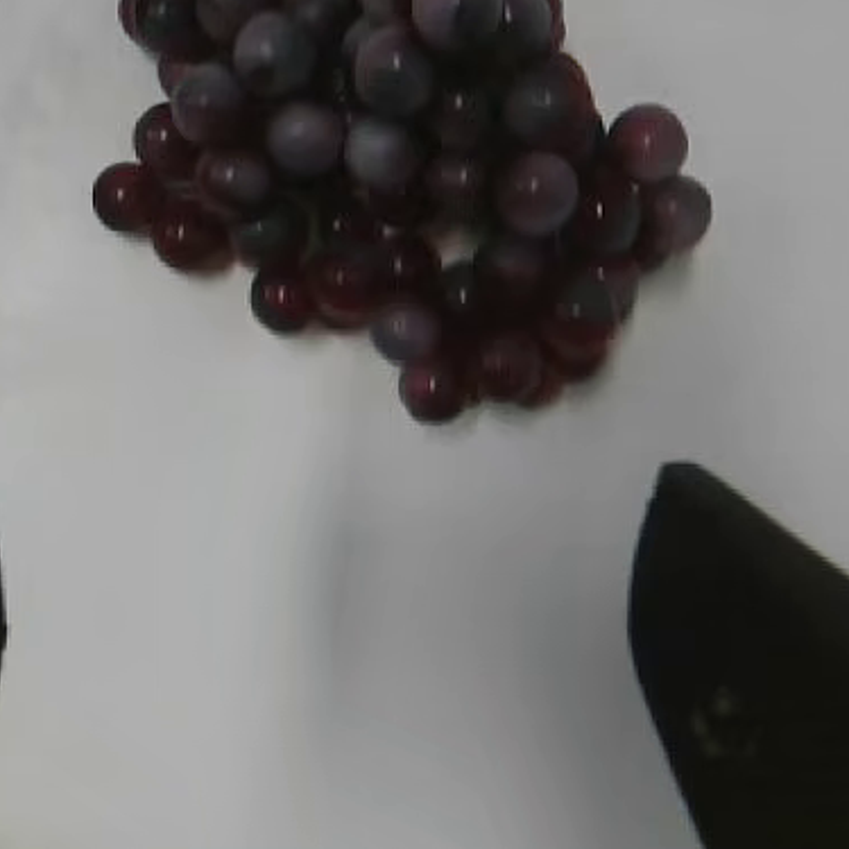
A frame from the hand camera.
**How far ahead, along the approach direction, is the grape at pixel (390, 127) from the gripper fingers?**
around 136mm

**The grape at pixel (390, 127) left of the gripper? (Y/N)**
N

